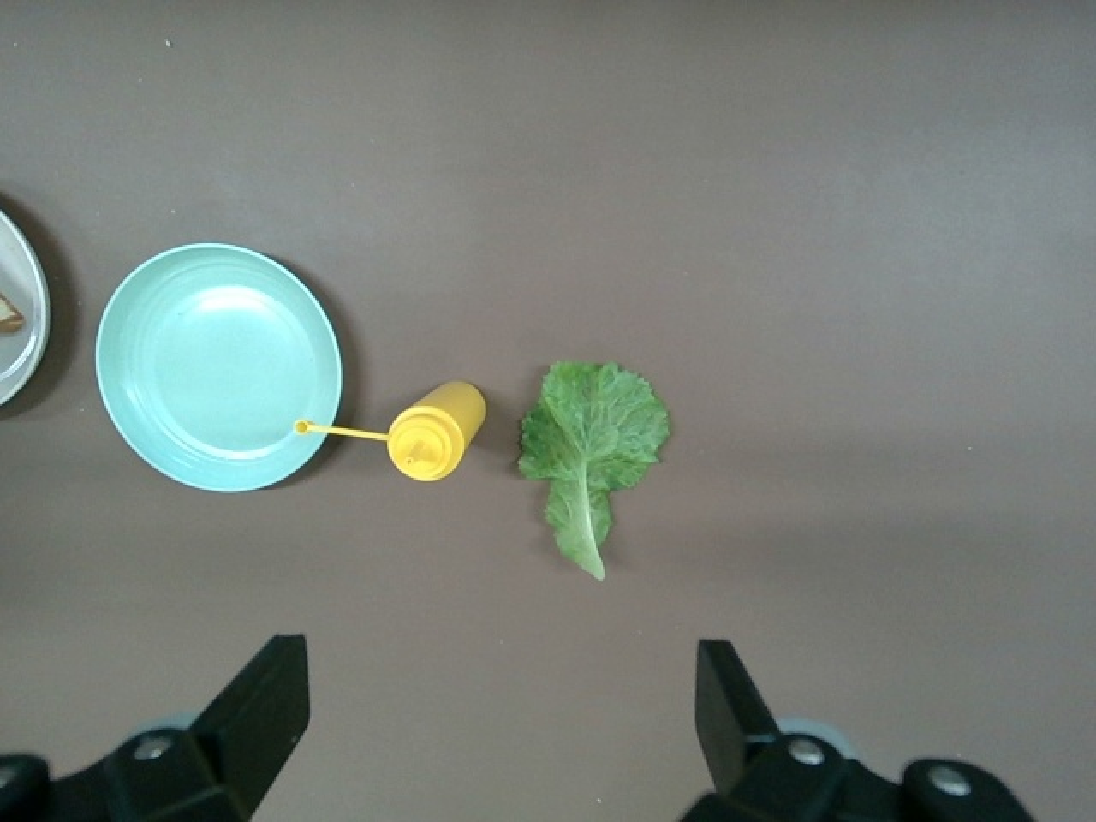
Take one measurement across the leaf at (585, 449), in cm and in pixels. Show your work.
Actual size ≈ 14.0 cm
Opposite edges: (551, 524), (623, 369)
Size in pixels = √((623 - 551)² + (524 - 369)²) = 171 px
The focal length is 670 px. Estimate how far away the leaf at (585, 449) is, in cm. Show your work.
Distance = focal length × actual size / size in pixels = 670 × 14.0 / 171 = 54.9 cm
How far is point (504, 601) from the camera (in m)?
0.58
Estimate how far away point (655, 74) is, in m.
0.50
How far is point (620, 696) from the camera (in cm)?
58.8
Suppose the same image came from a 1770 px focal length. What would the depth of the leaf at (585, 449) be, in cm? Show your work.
Distance = focal length × actual size / size in pixels = 1770 × 14.0 / 171 = 144.9 cm
